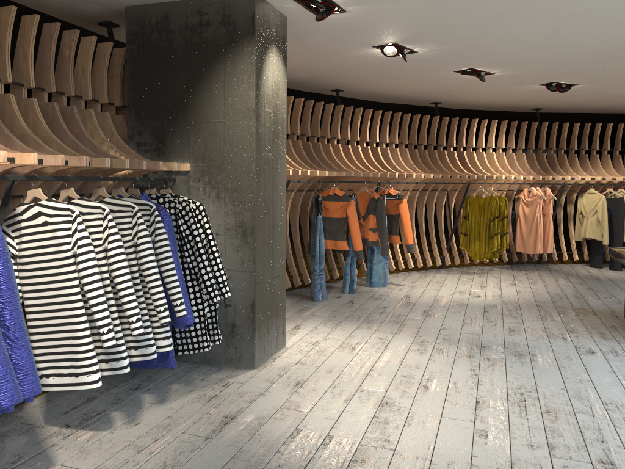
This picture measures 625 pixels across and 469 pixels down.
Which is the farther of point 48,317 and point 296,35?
point 296,35

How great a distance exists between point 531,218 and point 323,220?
3.95 metres

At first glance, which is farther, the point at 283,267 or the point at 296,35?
the point at 296,35

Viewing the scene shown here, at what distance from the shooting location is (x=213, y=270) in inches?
153

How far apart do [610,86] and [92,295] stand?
7.41m

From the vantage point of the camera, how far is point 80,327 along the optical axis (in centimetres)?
284

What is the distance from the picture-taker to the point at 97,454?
2810 millimetres

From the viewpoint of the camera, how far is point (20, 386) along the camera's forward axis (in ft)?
7.85

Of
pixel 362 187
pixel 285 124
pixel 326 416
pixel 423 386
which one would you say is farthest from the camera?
pixel 362 187

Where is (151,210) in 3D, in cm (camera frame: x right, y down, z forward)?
(-102, -9, 344)

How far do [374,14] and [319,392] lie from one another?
2.97 m

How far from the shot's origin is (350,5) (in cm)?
417

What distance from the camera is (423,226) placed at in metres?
8.83

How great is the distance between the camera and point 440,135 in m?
8.98

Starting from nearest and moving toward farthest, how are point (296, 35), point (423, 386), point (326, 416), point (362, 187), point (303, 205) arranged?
point (326, 416)
point (423, 386)
point (296, 35)
point (303, 205)
point (362, 187)

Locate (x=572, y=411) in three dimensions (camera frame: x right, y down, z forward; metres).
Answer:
(1.63, 1.17, 3.39)

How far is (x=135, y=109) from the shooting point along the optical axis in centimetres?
427

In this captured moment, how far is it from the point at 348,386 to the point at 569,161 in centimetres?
779

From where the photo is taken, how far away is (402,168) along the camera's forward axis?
833cm

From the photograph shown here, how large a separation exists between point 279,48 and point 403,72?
275cm

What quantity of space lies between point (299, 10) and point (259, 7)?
1.45 feet

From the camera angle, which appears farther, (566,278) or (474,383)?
(566,278)

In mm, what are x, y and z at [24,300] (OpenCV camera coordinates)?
(-1565, 408, 2944)
